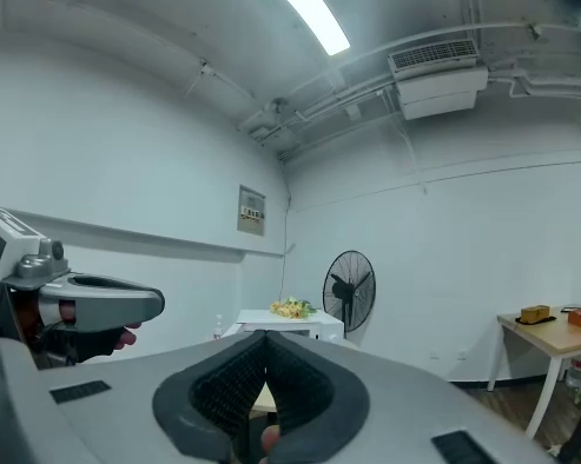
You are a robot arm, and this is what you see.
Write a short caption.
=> A wide-angle view past a gripper shows a white-walled room with a fan, tables and exposed ceiling pipes.
How far does the camera sit from the spot at pixel (417, 277)? (in meters) Round it.
=> 1.6m
Find the depth of the point near (286, 320). (in meters) Round it.
=> 0.7m
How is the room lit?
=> A bright rectangular ceiling light is on, giving the room a cool white light.
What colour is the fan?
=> Black
